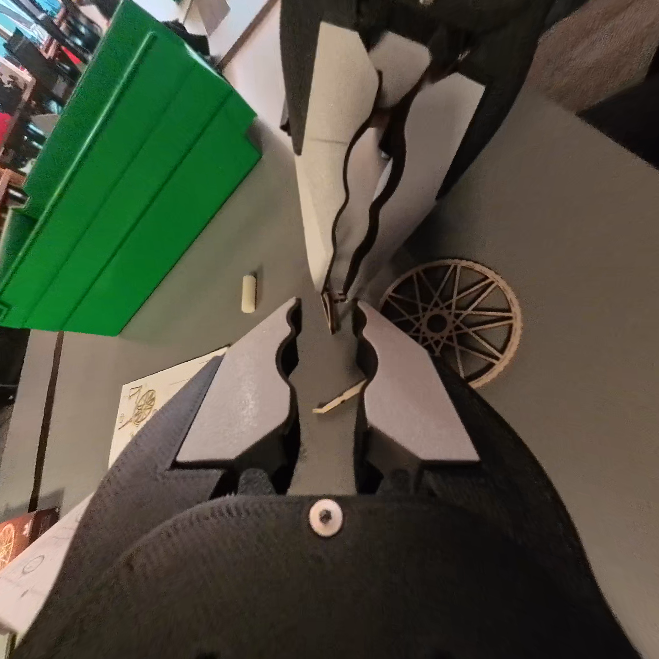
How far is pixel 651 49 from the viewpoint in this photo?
699 millimetres

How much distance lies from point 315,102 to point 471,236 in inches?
3.61

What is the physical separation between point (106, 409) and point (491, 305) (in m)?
0.365

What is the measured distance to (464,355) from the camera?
12.5 centimetres

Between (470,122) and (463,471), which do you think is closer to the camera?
(463,471)

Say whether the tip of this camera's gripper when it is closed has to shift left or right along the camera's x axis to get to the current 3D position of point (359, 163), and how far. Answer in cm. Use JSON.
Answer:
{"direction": "right", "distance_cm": 2.0}

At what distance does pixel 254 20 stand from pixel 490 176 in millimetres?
399

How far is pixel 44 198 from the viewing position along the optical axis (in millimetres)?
350

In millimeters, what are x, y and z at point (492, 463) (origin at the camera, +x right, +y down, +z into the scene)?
(37, 31, 63)

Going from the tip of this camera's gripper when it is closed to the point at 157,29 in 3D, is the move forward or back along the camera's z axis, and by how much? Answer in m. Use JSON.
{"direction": "forward", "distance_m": 0.147}

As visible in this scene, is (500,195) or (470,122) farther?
(500,195)

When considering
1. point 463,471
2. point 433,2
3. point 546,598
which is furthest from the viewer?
point 433,2

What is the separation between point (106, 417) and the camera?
0.946 feet

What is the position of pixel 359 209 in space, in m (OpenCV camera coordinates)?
(0.020, -0.078, 0.181)

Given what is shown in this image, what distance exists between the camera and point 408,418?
0.241 feet

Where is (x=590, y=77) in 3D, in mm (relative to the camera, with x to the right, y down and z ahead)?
(715, -689, 756)

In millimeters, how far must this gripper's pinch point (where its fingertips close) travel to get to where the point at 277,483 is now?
107

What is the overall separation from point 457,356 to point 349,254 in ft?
0.302

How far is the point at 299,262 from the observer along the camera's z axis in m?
0.197

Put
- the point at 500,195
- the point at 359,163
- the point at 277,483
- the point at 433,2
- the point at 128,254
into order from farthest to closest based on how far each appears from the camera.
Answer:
the point at 128,254, the point at 359,163, the point at 277,483, the point at 500,195, the point at 433,2

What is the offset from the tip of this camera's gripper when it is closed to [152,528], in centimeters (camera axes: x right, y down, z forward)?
(-3.4, 5.2, -10.0)

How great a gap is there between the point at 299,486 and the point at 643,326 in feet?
0.536

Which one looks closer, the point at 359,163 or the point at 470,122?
the point at 470,122

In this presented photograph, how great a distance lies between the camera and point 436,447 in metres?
0.067

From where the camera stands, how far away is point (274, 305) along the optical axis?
0.654ft

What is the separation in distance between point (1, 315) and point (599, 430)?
0.409 m

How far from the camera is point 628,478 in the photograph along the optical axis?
0.090m
